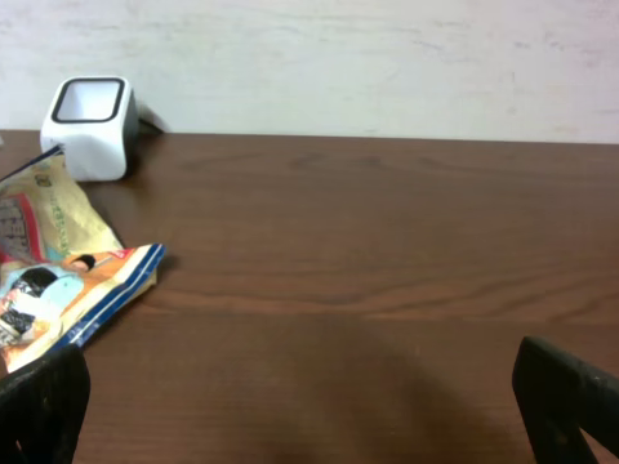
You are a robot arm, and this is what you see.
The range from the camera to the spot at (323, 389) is 259 millimeters.
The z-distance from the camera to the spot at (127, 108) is 460 millimeters.
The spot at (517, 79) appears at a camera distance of 552 millimeters.
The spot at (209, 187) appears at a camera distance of 460 millimeters.
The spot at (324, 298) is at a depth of 324 millimeters.
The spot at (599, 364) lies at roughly 283 millimeters from the camera.
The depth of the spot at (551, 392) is 85 millimeters.
